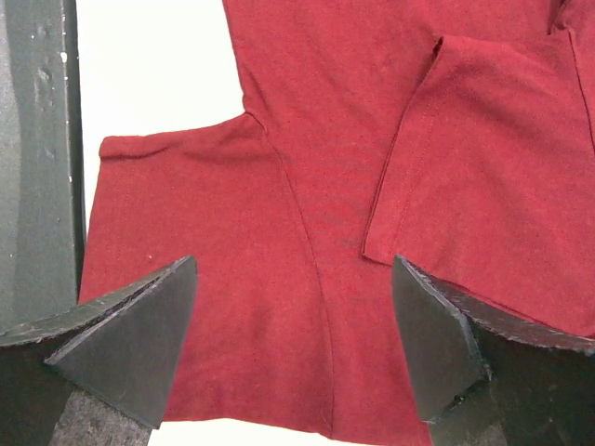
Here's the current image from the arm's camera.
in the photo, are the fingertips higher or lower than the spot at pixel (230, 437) Higher.
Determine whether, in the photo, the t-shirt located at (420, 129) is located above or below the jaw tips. Above.
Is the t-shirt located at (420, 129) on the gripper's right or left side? Right.
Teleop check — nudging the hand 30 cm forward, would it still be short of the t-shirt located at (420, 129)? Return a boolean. False
